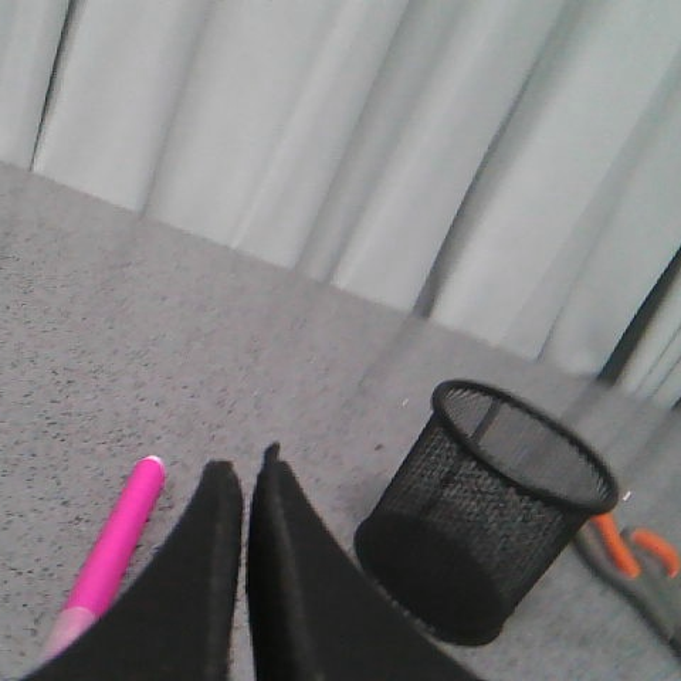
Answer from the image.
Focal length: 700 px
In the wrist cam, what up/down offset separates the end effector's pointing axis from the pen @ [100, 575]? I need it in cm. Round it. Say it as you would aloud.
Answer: down eleven centimetres
